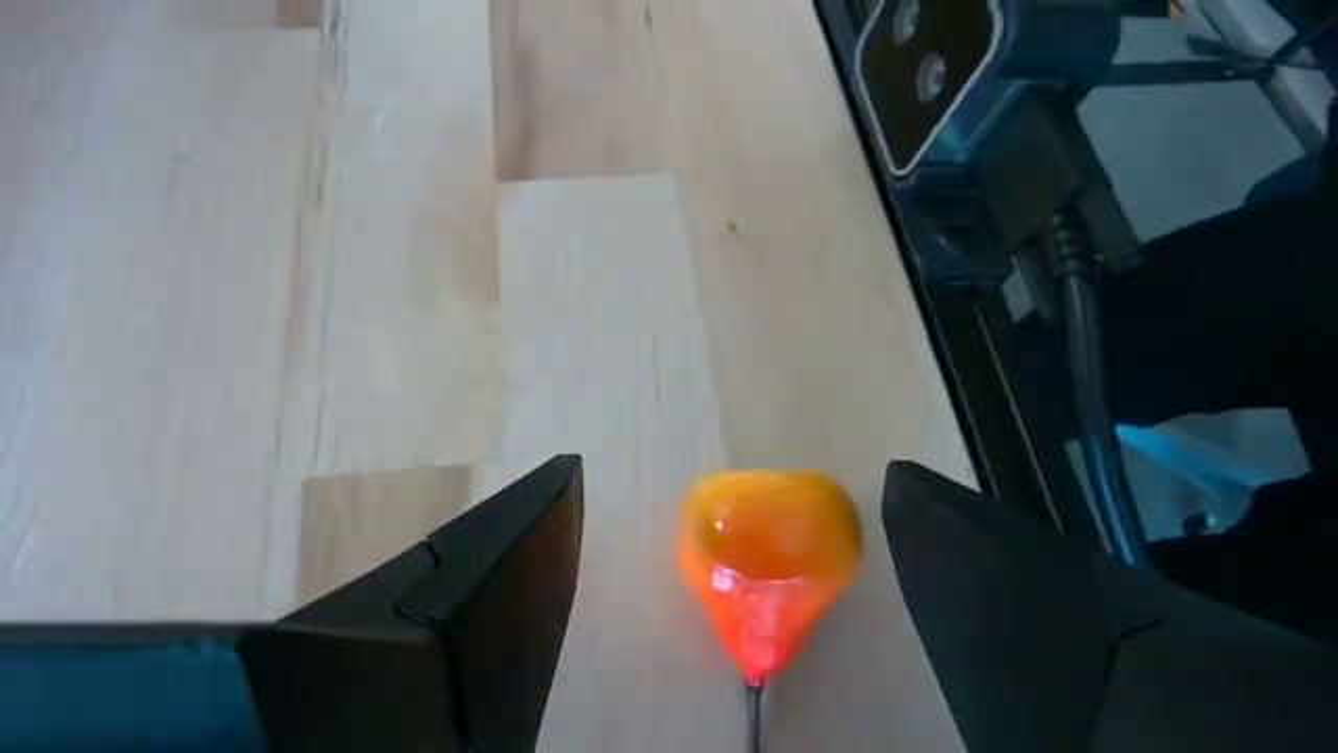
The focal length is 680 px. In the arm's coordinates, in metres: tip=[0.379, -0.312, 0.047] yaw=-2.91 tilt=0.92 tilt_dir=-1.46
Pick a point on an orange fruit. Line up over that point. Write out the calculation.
Orange fruit: at (768, 549)
Where the gripper would land: (736, 500)
Offset right in the picture ≈ 0.004 m
Offset up in the picture ≈ -0.008 m
Picture right, in the arm's axes = (cos(yaw), sin(yaw)) = (cos(-2.91), sin(-2.91)) = (-0.973, -0.230)
Picture up, in the arm's axes = (-sin(yaw), cos(yaw)) = (0.230, -0.973)
Move = offset right * picture right + offset up * picture up = 0.004 * (-0.973, -0.230) + (-0.008) * (0.230, -0.973) = (-0.006, 0.007) m
Target = tip + move = (0.379, -0.312) + (-0.006, 0.007) = (0.373, -0.305) m
Distance to move = sqrt((-0.006)^2 + 0.007^2) = 0.009 m
Lined up before the move (within 0.02 m)? 0.009 < 0.02, so yes
